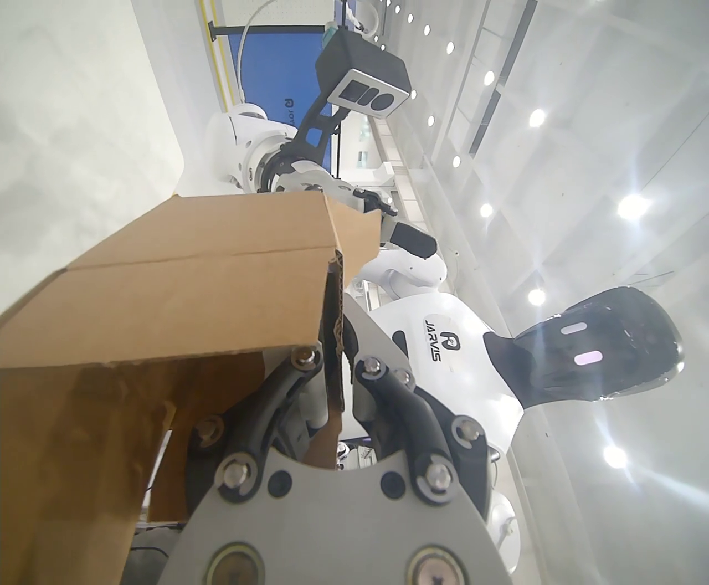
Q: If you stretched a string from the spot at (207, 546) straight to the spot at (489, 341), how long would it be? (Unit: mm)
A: around 495mm
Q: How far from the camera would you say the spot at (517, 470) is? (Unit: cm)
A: around 385.9cm
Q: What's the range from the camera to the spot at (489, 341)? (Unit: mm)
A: around 451mm
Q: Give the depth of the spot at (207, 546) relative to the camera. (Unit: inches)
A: around 1.8in
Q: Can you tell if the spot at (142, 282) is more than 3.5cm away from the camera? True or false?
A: true
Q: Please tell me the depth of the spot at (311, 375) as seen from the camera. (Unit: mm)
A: around 86mm
